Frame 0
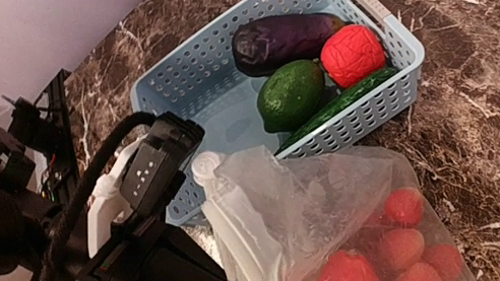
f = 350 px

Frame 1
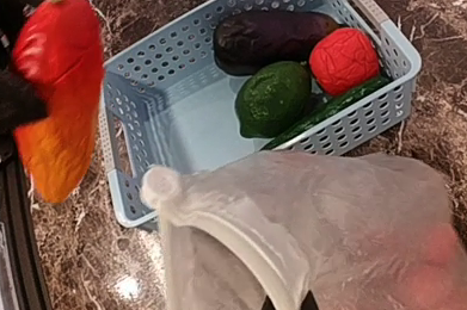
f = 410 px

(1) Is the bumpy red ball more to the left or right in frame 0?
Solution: right
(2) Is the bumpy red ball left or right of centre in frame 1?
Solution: right
